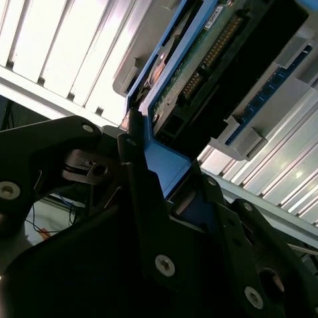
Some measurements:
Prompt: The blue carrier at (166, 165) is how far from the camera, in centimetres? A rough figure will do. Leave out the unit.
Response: 13

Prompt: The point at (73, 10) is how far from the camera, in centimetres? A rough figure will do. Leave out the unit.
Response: 27

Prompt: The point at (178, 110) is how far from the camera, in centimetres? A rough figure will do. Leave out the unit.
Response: 12

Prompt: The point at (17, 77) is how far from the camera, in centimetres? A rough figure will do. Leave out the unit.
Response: 30

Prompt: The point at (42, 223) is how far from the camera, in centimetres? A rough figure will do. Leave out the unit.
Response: 133

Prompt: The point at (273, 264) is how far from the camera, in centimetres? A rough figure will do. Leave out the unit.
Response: 10

